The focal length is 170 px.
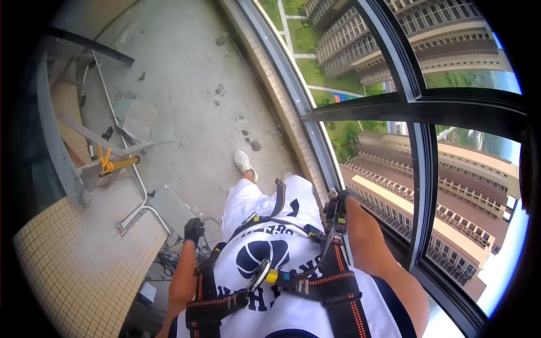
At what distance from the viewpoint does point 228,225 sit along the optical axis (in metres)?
0.57

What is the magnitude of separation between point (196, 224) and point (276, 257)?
1.607ft

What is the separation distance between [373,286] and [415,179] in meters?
0.35

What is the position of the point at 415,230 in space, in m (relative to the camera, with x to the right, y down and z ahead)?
(0.502, 0.204, 0.402)

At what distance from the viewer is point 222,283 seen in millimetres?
235

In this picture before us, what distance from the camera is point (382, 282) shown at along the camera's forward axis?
16.9 centimetres

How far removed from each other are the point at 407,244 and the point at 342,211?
1.301 feet

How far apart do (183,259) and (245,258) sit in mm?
333

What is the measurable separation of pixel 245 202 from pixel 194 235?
0.26m

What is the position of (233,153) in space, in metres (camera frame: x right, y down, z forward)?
(-0.277, -0.137, 1.353)

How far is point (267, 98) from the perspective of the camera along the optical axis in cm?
126.3

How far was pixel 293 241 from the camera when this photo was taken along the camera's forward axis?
336 millimetres

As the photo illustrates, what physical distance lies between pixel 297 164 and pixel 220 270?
1237 mm

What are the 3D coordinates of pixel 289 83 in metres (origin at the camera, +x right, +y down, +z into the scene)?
(0.144, -0.580, 1.042)

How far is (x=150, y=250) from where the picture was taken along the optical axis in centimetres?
111.0

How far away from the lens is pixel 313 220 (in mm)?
557

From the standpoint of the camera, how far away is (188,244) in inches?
21.64

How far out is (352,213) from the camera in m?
0.53
